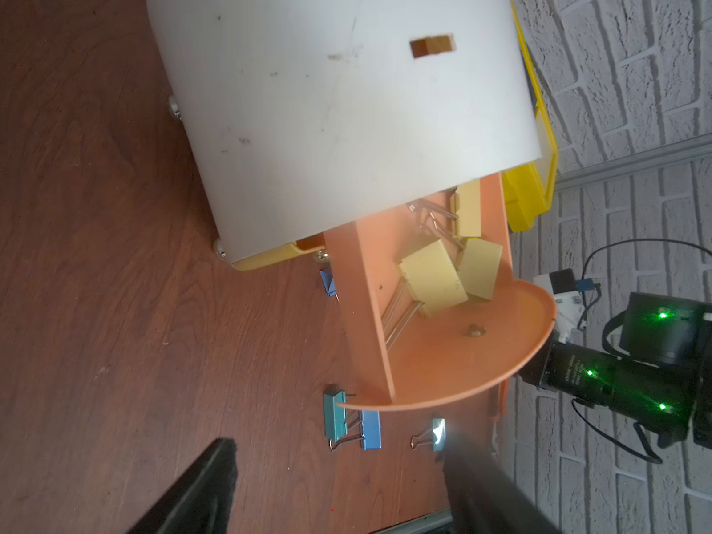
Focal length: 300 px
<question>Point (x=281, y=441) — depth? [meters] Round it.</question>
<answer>0.33 m</answer>
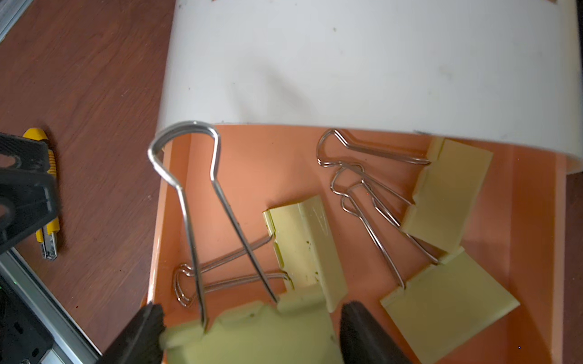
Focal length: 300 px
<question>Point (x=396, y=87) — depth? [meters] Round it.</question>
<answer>0.11 m</answer>
